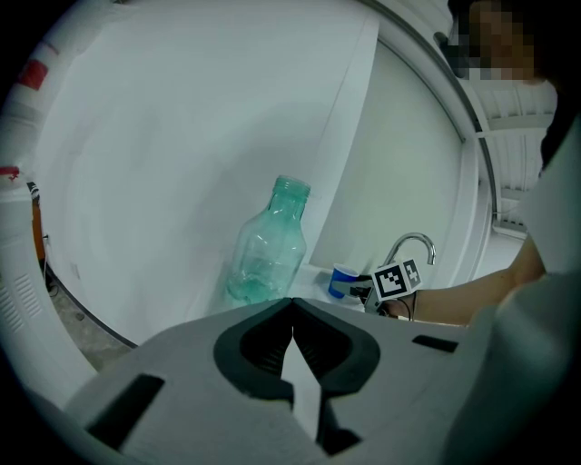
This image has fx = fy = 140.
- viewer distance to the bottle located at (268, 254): 8.2 in
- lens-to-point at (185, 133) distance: 10.2 in
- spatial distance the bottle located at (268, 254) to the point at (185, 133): 15.1 in
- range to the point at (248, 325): 2.5 in
